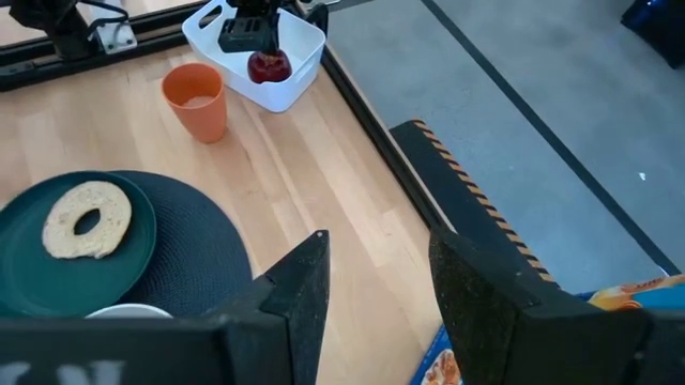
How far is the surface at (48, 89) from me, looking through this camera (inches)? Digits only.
21.8
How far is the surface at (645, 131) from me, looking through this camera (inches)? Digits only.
74.2
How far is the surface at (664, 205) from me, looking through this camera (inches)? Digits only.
66.2
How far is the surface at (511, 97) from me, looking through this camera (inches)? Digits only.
73.6
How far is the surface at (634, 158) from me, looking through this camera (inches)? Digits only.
70.4
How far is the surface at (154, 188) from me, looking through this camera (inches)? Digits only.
19.6
